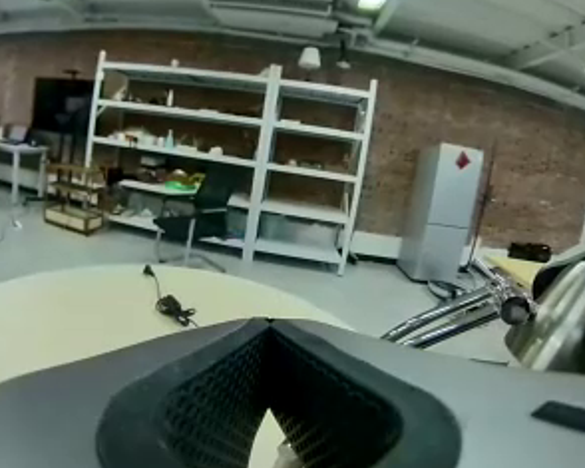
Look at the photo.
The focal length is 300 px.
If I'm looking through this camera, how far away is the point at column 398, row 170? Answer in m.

3.446 m.

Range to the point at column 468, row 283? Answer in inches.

129.3 in.

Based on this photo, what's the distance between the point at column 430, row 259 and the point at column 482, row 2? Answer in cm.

262.7 cm.

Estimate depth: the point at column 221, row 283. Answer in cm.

88.2 cm.

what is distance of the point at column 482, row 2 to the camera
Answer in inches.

81.6 in.

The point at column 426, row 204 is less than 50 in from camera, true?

No.

